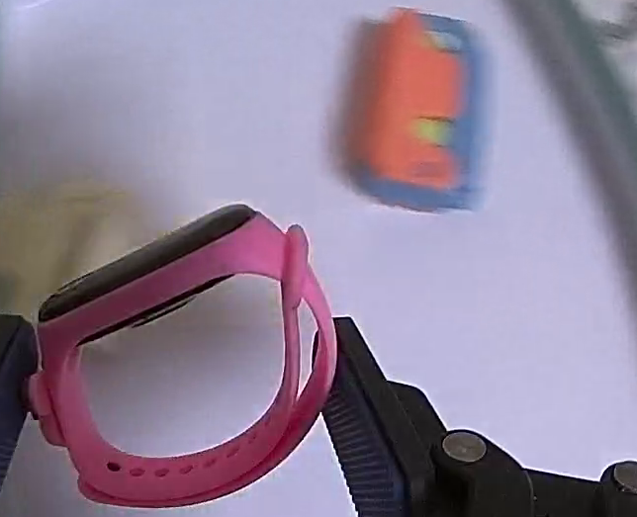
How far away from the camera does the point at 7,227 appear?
174mm

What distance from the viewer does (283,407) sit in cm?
10.7

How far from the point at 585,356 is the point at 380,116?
0.105 meters

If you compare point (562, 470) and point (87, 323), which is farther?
point (562, 470)

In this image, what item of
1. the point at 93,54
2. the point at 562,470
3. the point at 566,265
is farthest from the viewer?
the point at 93,54

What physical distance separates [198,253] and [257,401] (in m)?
0.101

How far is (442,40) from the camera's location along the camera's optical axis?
0.658ft

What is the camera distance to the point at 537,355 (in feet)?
0.621

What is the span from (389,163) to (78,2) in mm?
157

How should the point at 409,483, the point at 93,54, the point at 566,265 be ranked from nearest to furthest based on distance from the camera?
the point at 409,483
the point at 566,265
the point at 93,54

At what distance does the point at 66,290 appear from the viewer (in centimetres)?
10.2

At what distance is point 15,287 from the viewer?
0.571 ft

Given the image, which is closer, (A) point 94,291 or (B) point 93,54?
(A) point 94,291

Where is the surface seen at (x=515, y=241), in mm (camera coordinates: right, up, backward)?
(68, 4, -201)

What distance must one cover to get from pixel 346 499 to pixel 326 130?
12.4 cm

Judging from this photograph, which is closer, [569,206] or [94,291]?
[94,291]

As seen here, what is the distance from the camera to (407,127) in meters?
0.190

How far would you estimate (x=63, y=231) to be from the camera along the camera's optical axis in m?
0.176

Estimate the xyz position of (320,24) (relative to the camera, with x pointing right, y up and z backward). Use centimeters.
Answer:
(0.3, 9.1, -22.8)

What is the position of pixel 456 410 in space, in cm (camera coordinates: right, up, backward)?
(4.5, -4.8, -18.4)

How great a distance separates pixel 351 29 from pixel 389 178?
7.7 centimetres

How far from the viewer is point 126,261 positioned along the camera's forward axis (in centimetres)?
10.1

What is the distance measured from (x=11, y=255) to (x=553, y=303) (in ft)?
0.580
